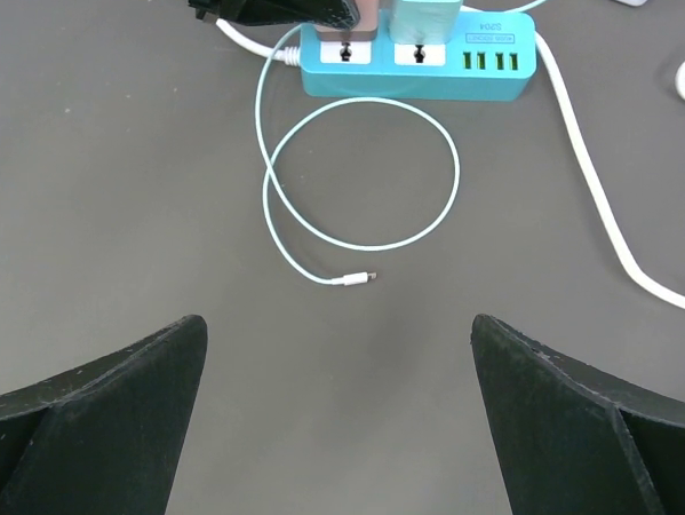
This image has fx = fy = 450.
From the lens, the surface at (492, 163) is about 316 millimeters away.
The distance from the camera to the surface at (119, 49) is 336 millimeters.
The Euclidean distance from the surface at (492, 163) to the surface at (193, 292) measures 226 millimeters.
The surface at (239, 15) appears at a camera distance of 239 millimeters.
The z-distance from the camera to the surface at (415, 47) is 296 millimeters.
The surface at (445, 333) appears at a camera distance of 298 millimeters.
